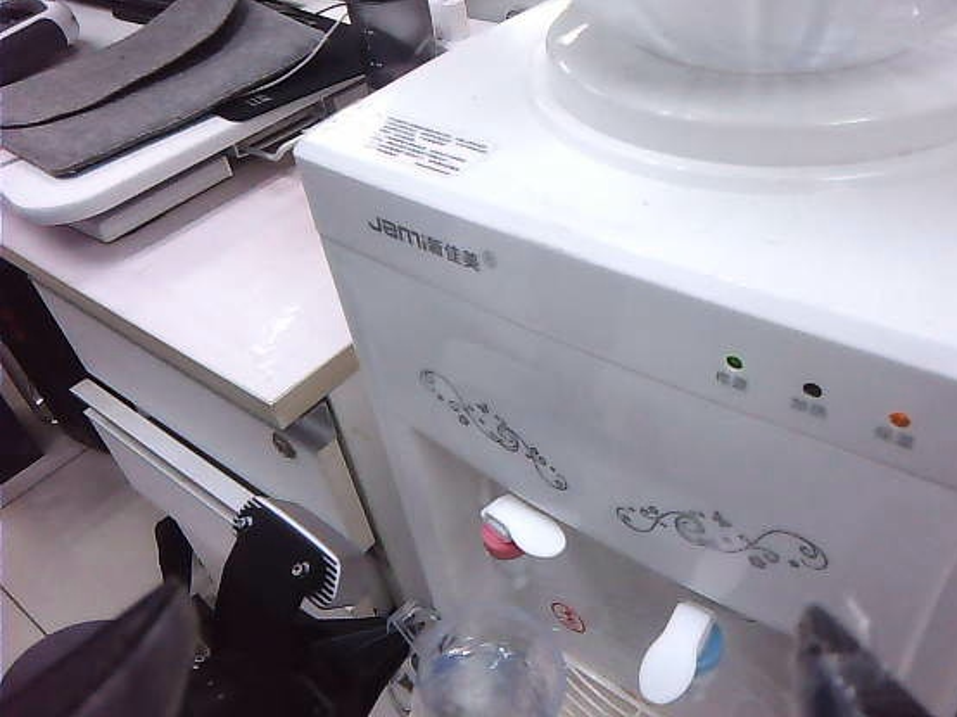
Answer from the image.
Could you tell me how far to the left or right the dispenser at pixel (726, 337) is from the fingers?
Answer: 6 cm to the right
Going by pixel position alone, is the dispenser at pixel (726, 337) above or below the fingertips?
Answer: above
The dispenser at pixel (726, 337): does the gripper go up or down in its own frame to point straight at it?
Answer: down
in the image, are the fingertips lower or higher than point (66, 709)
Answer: higher
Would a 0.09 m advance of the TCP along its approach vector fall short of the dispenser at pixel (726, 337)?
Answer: yes
